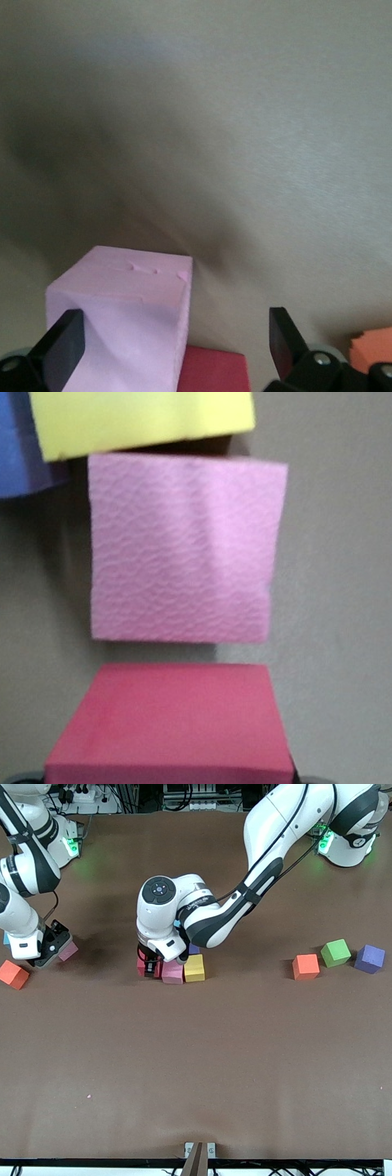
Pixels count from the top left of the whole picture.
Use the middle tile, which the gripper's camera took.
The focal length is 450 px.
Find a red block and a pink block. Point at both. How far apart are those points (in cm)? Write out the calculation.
Red block: pixel (171, 718), depth ≈ 13.1 cm
Pink block: pixel (183, 551), depth ≈ 14.0 cm
Difference in the image plane ≈ 5.0 cm
Depth difference = 14.0 - 13.1 = 0.9 cm
Distance = √(difference in the image plane² + depth difference²) = √(5.0² + 0.9²) = 5.1 cm
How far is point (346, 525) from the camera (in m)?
0.205
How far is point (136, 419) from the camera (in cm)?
13.0
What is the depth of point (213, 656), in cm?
22.3
